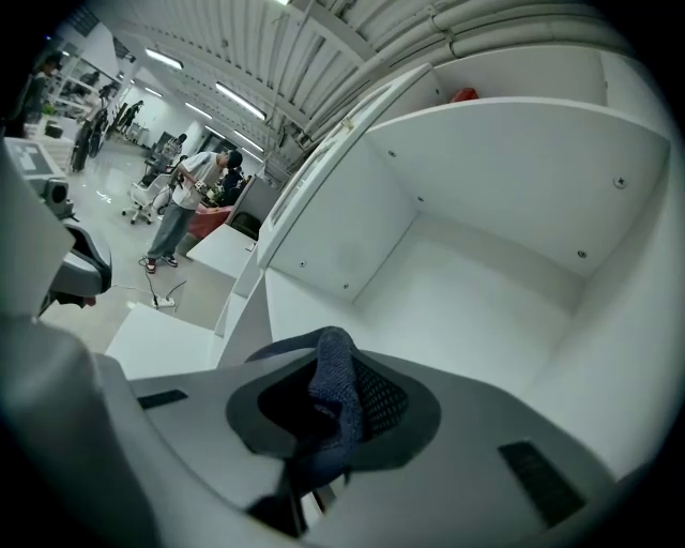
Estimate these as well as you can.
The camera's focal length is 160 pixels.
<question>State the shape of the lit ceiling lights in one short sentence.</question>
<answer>The ceiling lights are long, narrow strips.</answer>
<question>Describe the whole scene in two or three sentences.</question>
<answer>A fisheye view shows a grey gripper with dark blue fabric at its centre, in front of an open, white cabinet. To the left is a busy indoor workspace with a person standing and looking down, office chairs and various equipment. Long ceiling lights and exposed pipes run overhead.</answer>
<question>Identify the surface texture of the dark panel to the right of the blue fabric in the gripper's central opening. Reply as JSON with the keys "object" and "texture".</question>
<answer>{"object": "dark panel in the gripper's central opening", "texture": "mesh-like, with a repeating grid of small holes"}</answer>
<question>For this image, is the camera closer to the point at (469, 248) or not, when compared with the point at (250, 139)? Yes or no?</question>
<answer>Yes.</answer>
